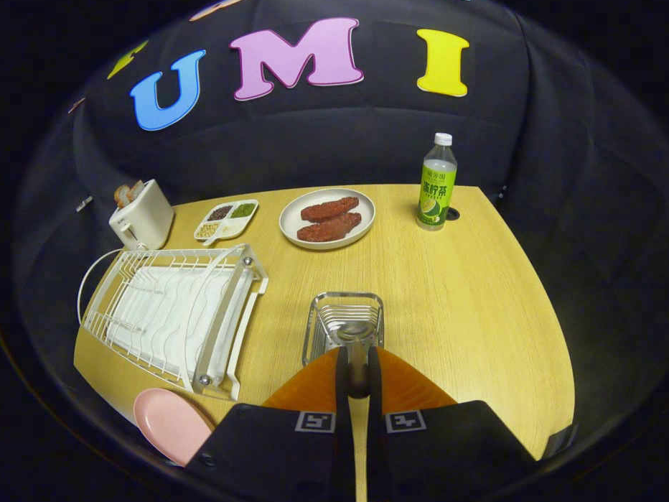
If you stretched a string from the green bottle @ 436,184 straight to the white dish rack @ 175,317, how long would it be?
Approximately 51.9 cm.

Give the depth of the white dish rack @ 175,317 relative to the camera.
Approximately 32.3 cm.

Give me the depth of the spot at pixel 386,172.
Approximately 64.9 cm.

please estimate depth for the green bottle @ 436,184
Approximately 35.8 cm.

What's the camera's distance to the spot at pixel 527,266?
Approximately 32.7 cm.

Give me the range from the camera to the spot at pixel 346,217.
Approximately 46.1 cm.

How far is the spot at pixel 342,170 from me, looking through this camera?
Approximately 65.1 cm.

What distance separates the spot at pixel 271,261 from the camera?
Approximately 41.9 cm.

